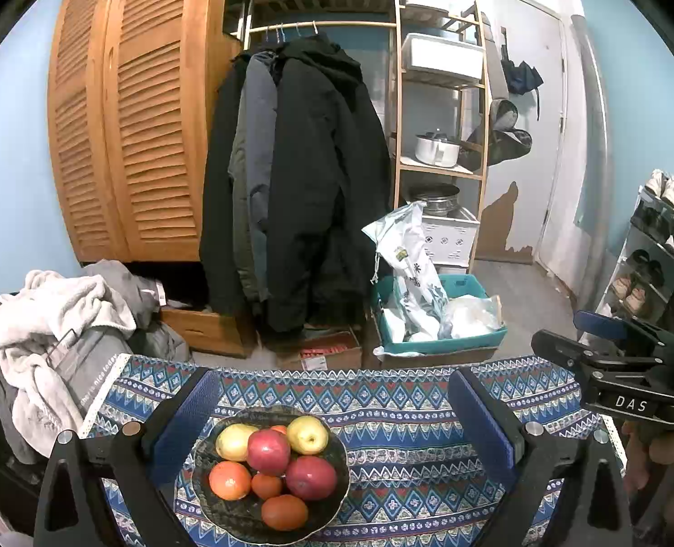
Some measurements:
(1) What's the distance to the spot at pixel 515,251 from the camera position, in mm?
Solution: Approximately 1692mm.
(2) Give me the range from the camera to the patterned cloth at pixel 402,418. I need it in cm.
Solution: Estimated at 42.7cm.
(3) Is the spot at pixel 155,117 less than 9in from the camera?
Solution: no
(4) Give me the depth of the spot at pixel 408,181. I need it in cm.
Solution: 102.7cm from the camera.
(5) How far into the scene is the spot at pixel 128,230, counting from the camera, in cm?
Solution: Roughly 71.5cm.
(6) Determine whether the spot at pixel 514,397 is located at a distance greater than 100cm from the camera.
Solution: no
